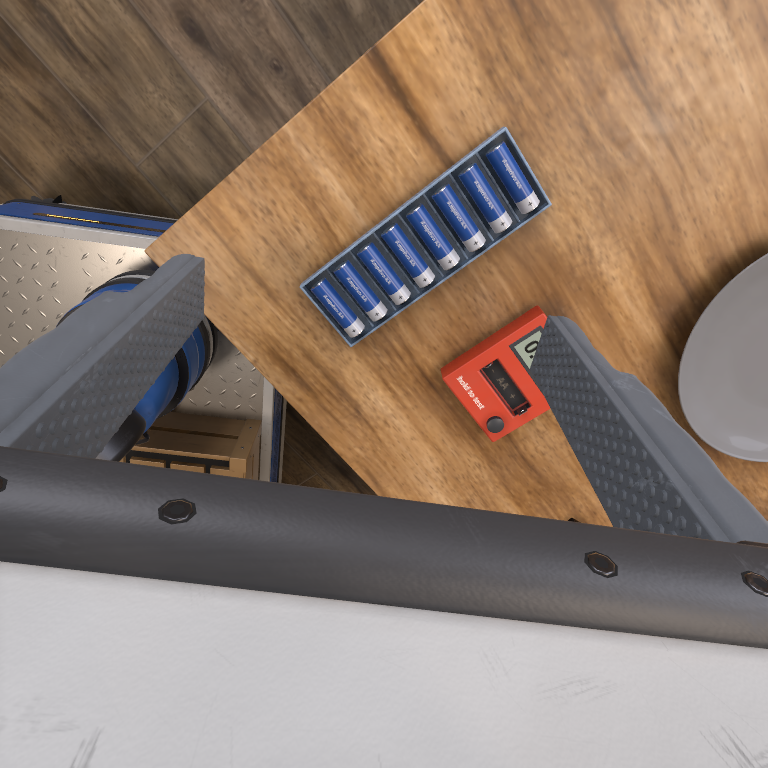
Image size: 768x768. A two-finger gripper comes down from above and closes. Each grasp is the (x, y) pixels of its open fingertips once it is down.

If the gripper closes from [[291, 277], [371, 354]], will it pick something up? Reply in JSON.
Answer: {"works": false, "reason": "off_balance"}

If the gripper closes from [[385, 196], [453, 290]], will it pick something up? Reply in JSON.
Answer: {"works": true}

